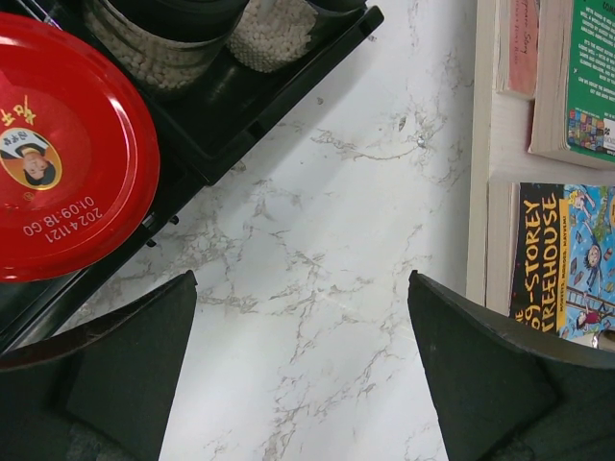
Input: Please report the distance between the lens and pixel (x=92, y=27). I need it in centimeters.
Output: 15.9
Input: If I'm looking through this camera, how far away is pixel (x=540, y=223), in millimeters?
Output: 268
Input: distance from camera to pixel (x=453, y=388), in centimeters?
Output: 10.4
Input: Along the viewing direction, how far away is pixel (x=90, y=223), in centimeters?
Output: 9.8
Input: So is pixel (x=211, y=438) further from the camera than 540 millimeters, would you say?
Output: nope
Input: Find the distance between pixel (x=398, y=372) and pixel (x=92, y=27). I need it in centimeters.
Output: 32.7
